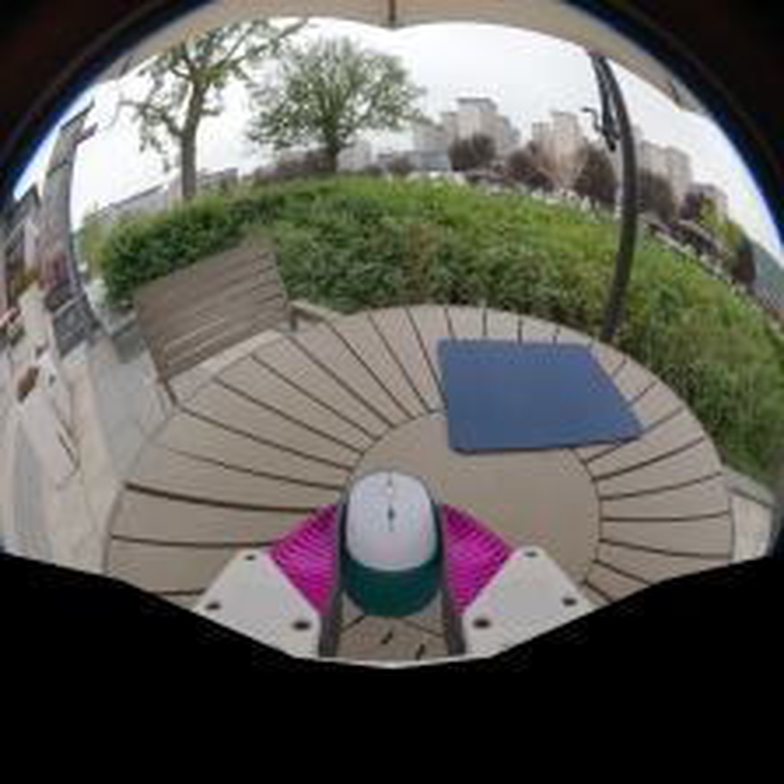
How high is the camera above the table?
22.7 cm
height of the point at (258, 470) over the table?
0.0 cm
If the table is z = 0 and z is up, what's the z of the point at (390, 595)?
9.2 cm
